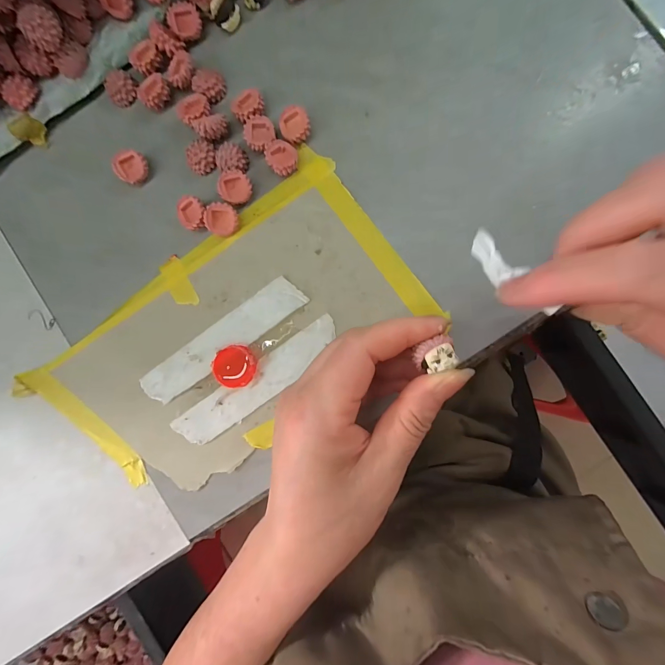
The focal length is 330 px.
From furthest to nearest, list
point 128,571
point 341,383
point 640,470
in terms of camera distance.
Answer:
point 640,470 → point 128,571 → point 341,383

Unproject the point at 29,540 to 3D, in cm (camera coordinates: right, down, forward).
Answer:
(-20.6, 14.1, 22.3)

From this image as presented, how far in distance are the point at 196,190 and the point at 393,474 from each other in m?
0.204

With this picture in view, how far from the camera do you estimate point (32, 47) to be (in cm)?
19.1

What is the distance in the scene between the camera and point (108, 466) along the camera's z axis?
0.216 metres

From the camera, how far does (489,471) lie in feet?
0.987

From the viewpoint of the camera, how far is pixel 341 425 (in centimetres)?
13.7

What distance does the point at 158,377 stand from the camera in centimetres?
20.9

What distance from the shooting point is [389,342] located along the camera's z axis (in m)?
0.146

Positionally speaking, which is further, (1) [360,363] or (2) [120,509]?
(2) [120,509]

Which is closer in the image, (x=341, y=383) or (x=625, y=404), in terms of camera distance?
(x=341, y=383)

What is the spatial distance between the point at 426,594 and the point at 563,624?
55mm

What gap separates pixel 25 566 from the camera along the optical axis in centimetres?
22.2

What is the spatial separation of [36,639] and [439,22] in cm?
46.8

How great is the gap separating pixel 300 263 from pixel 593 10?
0.737ft

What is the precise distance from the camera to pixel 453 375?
144 mm

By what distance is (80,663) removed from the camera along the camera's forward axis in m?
0.491

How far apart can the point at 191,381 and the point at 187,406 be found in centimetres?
1.7

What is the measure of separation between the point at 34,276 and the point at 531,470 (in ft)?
1.403

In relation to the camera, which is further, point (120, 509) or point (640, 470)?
point (640, 470)

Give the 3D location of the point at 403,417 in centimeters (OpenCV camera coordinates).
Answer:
(3.2, 3.8, 14.8)

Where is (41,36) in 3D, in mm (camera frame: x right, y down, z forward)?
(-164, -167, 182)

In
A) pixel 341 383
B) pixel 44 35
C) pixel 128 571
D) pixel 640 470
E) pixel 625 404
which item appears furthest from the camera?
pixel 640 470
